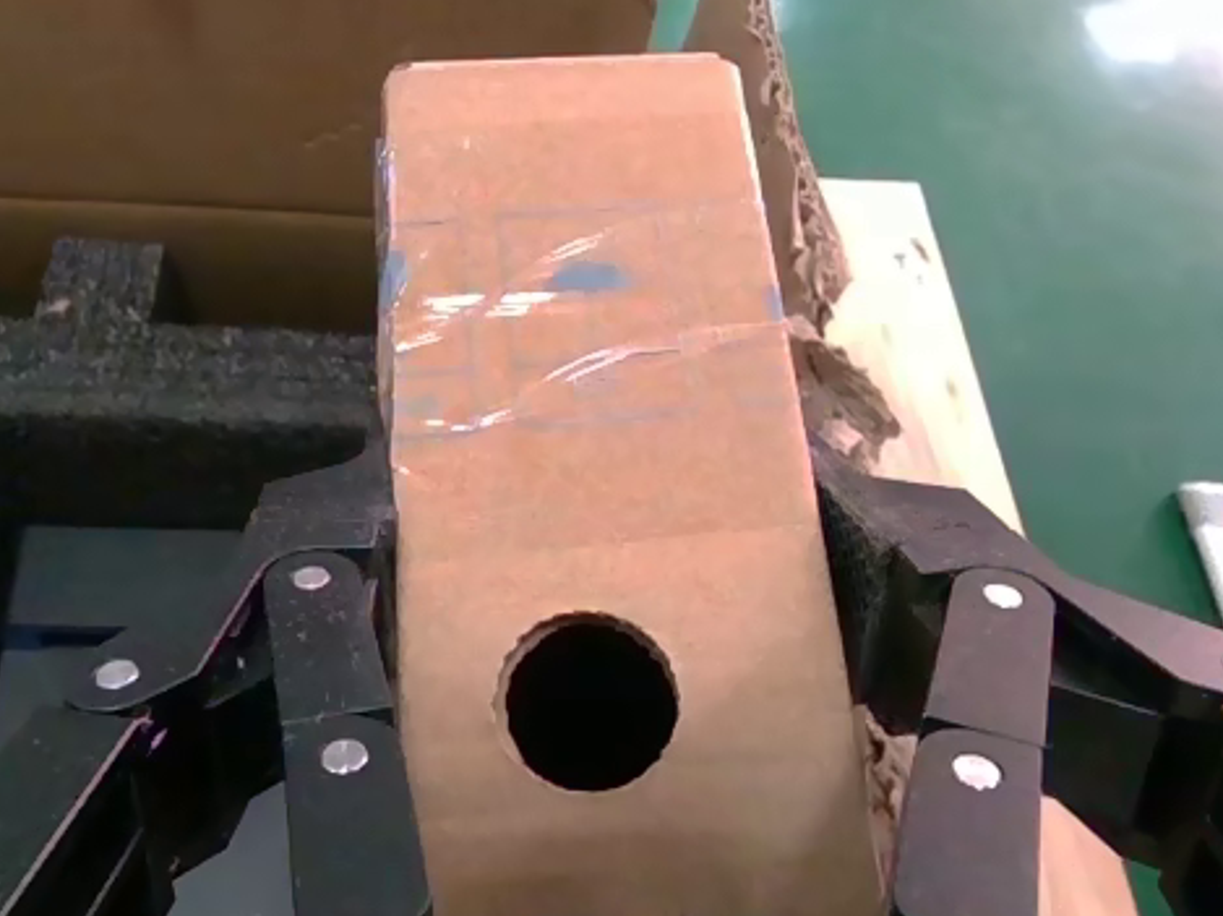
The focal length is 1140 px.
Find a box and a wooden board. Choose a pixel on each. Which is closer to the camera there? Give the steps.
Box: pixel (522, 304), depth ≈ 13.8 cm
Wooden board: pixel (921, 330), depth ≈ 133.2 cm
Compare the depths: 13.8 < 133.2
Answer: box
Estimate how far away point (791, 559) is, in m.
0.128
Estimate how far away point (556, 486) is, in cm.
13.0
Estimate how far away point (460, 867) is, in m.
0.116
